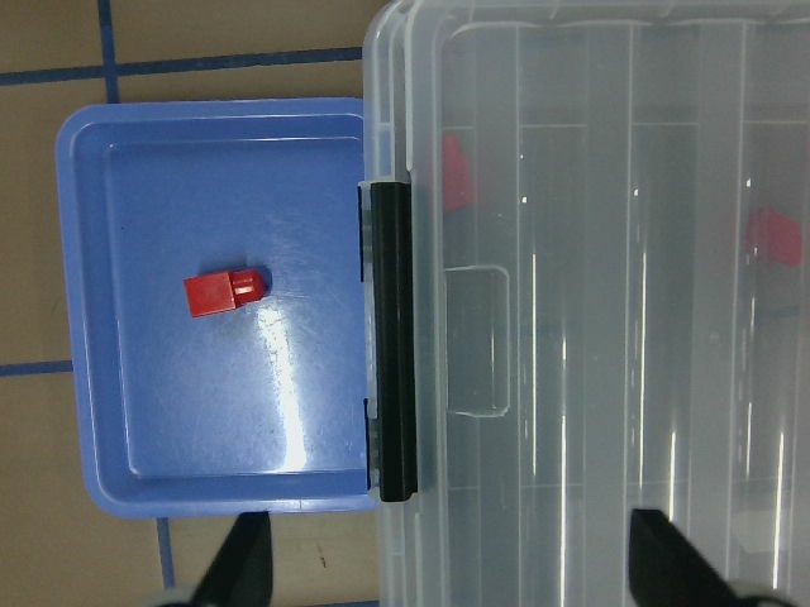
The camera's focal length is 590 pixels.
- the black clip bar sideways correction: Left by 22 mm.
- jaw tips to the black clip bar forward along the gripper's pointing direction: 163 mm.
